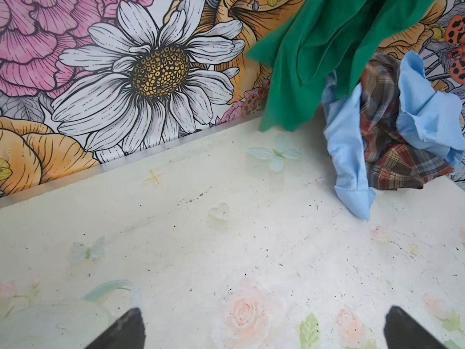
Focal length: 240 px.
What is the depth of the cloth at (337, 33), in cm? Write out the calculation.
Actual span ~ 12.8 cm
Opposite edges: (305, 1), (367, 62)
Span in pixels = sqrt((367 - 305)**2 + (62 - 1)**2) = 87 px
Depth = focal length * actual span / span in pixels = 240 * 12.8 / 87 = 35.3 cm
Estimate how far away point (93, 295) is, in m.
0.32
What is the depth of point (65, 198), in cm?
38.9
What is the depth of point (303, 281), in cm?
37.9
